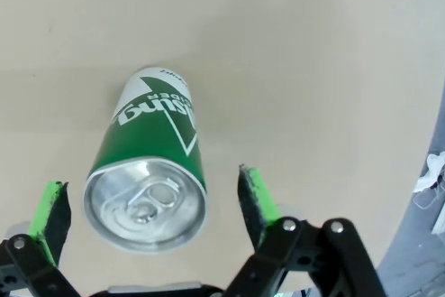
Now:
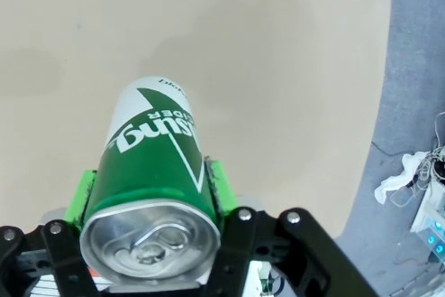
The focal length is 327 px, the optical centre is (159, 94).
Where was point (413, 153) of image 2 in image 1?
[437, 154]
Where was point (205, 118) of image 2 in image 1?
[224, 150]
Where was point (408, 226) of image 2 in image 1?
[430, 227]
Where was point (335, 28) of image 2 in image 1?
[393, 29]
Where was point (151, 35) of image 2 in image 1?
[150, 41]
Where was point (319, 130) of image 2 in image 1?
[366, 159]
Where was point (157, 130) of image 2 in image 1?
moved
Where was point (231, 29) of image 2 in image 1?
[261, 31]
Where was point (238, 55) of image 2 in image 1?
[269, 67]
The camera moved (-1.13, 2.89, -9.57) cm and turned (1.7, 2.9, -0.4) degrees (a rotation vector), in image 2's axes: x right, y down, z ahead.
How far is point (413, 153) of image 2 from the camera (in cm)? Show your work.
Match in image 1: (437, 154)
Lens distortion: too large to triangulate
Depth by eye: about 139.2 cm
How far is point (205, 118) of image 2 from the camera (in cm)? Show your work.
Match in image 1: (224, 150)
Lens distortion: small
Corrected for the turn = (224, 150) rotated by (-1.7, -2.9, 0.4) degrees = (207, 160)
Disparity in y = 160 - 118 = 42 px
Pixels from centre = 160 - 94 = 66 px
Depth = (focal length * move down - pixels from centre * move ahead) / disparity = (327 * 2.89 - 66 * (-9.57)) / 42 = (945.03 - (-631.62)) / 42 = 1576.65 / 42 = 37.5 cm
